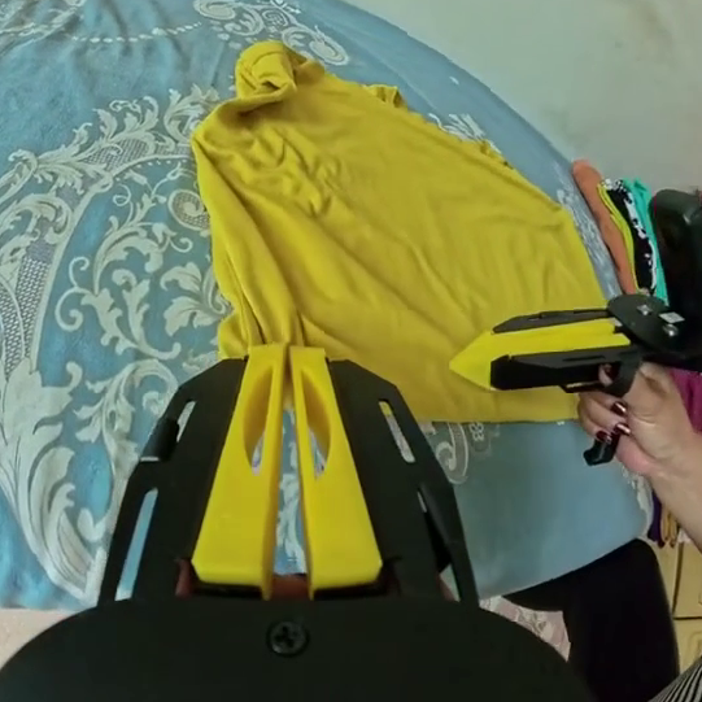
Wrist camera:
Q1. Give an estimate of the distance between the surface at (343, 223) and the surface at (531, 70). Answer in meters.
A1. 0.925 metres

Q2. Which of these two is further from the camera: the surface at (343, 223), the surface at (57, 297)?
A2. the surface at (343, 223)

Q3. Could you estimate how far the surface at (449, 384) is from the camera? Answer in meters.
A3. 0.292 metres

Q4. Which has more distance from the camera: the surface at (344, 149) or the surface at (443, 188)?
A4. the surface at (443, 188)

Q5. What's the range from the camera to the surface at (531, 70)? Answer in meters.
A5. 0.743 metres

